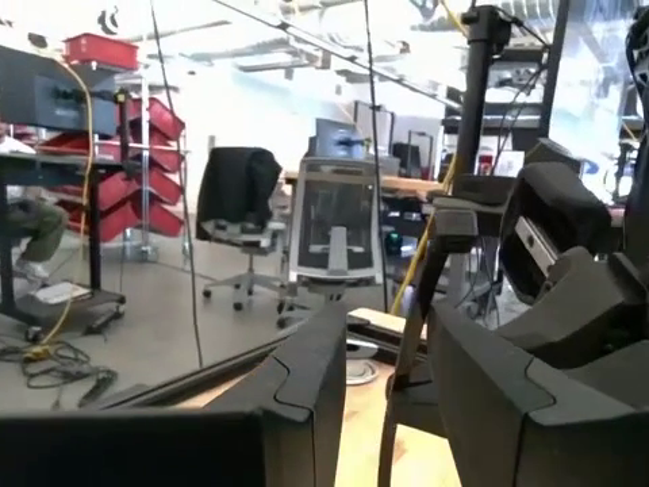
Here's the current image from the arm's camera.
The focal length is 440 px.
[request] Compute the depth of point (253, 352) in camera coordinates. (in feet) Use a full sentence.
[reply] Relative to the camera, point (253, 352) sits at a depth of 1.8 ft.
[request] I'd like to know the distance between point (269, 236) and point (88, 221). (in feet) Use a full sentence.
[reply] The real-world distance between point (269, 236) and point (88, 221) is approximately 3.7 ft.
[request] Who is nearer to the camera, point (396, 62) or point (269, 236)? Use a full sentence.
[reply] Of point (396, 62) and point (269, 236), nearest the camera position is point (269, 236).
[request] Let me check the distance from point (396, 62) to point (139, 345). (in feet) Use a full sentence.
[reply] From point (396, 62) to point (139, 345) it is 12.1 ft.
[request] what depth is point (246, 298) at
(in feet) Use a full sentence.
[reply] By my estimate, point (246, 298) is 10.8 ft from the camera.
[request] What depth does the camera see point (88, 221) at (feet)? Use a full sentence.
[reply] The camera is separated from point (88, 221) by 9.4 ft.
